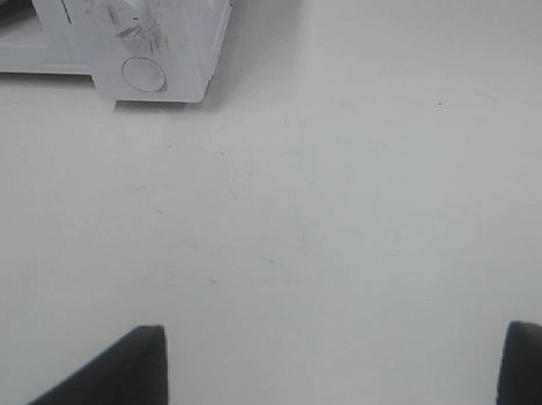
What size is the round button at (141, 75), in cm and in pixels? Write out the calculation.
Physical size ≈ 3.6 cm
Endpoints: (123, 75), (164, 75)
Size in pixels = 164 − 123 = 41 px
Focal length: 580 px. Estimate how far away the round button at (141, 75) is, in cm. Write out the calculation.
Depth = focal length × physical size / size in pixels = 580 × 3.6 / 41 = 50.9 cm
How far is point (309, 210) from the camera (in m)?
0.461
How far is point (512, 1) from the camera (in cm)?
67.5
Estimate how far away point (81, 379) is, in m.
0.093
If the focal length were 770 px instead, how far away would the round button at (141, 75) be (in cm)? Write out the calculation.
Depth = focal length × physical size / size in pixels = 770 × 3.6 / 41 = 67.6 cm
